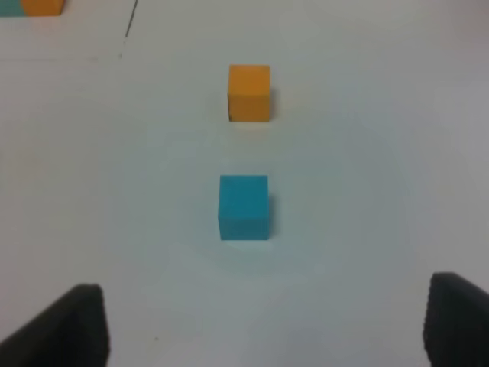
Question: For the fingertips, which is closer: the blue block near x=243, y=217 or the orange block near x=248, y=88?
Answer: the blue block

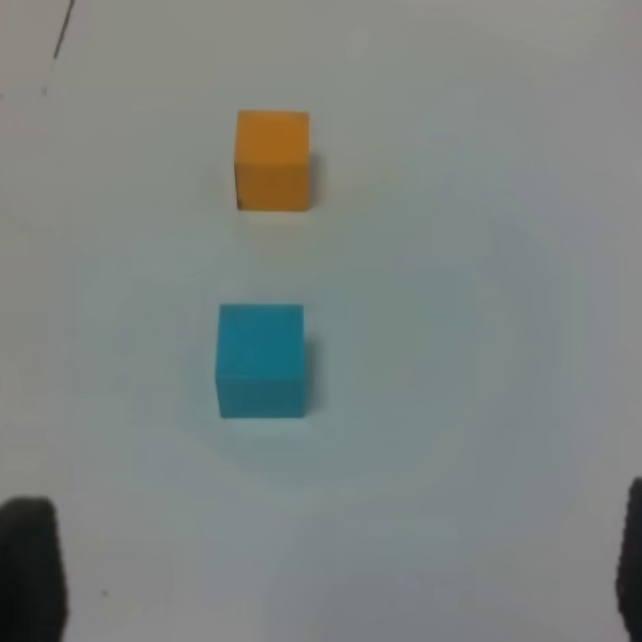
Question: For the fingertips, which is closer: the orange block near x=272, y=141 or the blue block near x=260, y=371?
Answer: the blue block

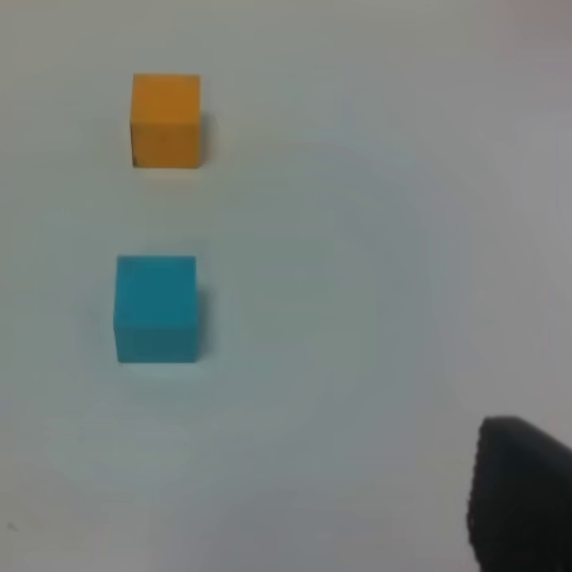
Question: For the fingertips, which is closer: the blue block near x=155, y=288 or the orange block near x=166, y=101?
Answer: the blue block

